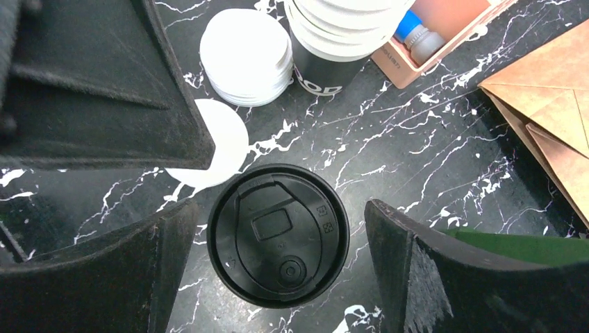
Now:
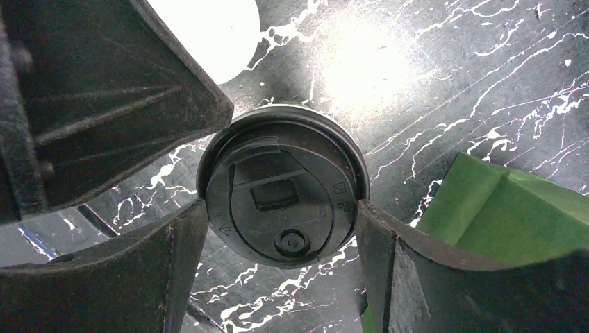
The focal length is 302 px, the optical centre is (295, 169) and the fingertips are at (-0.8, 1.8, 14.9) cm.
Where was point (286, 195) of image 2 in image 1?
[281, 225]
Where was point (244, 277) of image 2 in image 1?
out of view
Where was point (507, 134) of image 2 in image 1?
[455, 212]
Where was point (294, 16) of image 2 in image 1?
[274, 134]
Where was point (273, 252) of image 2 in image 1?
[273, 283]
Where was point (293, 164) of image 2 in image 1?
[285, 193]
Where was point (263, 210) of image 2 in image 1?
[263, 240]
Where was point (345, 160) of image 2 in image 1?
[323, 195]
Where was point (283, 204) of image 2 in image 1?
[278, 234]
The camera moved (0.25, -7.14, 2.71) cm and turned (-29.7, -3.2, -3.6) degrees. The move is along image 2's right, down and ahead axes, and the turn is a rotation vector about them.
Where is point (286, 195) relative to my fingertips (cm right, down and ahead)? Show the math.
Same point in image 1: (281, 225)
Lens distortion: small
Without the rotation = (281, 225) rotated by (29.7, 3.2, 3.6) degrees = (300, 63)
Shift in y = 63 − 195 = -132 px
Pixels from centre = 63 − 169 = -106 px
Depth = (focal length × move down − pixels from centre × move ahead) ÷ shift = (302 × (-7.14) − (-106) × 2.71) ÷ (-132) = (-2156.28 − (-287.26)) ÷ (-132) = -1869.02 ÷ (-132) = 14.2 cm
Right of the camera = (x − centre x) × depth ÷ focal length = (286 − 295) × 14.2 ÷ 302 = -0.4 cm
Down from the camera = (y − centre y) × depth ÷ focal length = (195 − 169) × 14.2 ÷ 302 = 1.2 cm
From the fingertips = (right, down, depth) − fingertips = (-0.4, 1.2, 14.2) − (-0.8, 1.8, 14.9) = (0.4, -0.6, -0.7) cm
Between the fingers? yes
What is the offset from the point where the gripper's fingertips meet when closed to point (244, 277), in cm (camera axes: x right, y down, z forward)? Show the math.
Same point in image 1: out of view, so can't triangulate
Depth by eye ≈ 31.5 cm
Right of the camera = (x − centre x) × depth ÷ focal length = (244 − 295) × 31.5 ÷ 302 = -5.3 cm
Down from the camera = (y − centre y) × depth ÷ focal length = (277 − 169) × 31.5 ÷ 302 = 11.3 cm
From the fingertips = (right, down, depth) − fingertips = (-5.3, 11.3, 31.5) − (-0.8, 1.8, 14.9) = (-4.5, 9.5, 16.6) cm
Between the fingers? no
